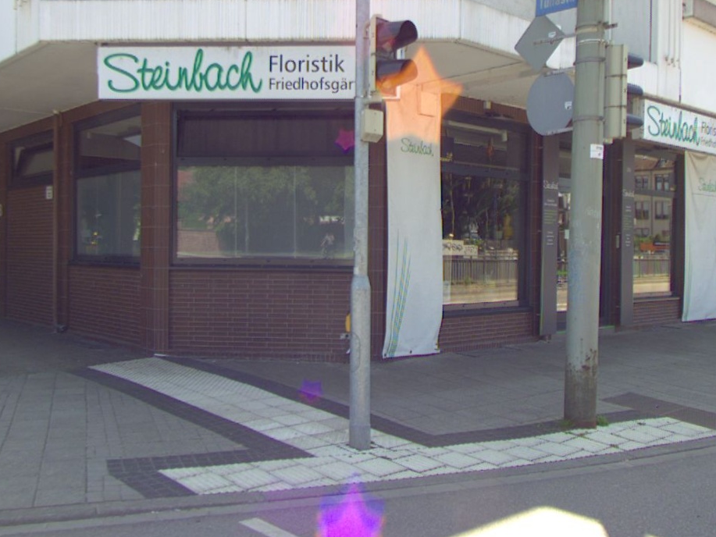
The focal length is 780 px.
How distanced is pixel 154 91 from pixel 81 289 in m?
4.54

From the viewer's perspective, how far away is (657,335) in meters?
12.6

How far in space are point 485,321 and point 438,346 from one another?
1048 millimetres

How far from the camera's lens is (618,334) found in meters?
12.3

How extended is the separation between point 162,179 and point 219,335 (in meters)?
1.96

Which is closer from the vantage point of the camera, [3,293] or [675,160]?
[3,293]

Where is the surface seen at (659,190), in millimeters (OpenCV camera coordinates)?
(5425, -1373, 14243)

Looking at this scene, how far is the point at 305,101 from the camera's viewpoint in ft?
30.6

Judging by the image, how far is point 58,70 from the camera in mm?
8975

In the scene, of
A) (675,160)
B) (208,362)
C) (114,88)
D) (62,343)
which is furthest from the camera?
(675,160)

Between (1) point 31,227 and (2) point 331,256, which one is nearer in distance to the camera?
(2) point 331,256

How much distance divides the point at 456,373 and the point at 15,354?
530 centimetres

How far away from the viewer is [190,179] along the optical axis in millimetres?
9525

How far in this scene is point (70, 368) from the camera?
869 centimetres

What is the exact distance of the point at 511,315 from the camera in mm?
11159

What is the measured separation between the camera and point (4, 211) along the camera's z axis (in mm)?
13400

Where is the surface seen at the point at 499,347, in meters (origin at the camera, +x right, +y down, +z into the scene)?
(1.89, 1.02, 10.59)

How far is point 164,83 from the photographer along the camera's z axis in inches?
298

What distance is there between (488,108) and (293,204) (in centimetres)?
307

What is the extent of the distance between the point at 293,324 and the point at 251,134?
259 cm

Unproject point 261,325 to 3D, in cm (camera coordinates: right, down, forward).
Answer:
(-119, 66, 944)

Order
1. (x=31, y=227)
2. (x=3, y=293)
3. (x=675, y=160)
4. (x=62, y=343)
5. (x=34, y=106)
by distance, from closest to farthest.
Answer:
(x=62, y=343), (x=34, y=106), (x=31, y=227), (x=3, y=293), (x=675, y=160)

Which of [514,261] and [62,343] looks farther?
[514,261]
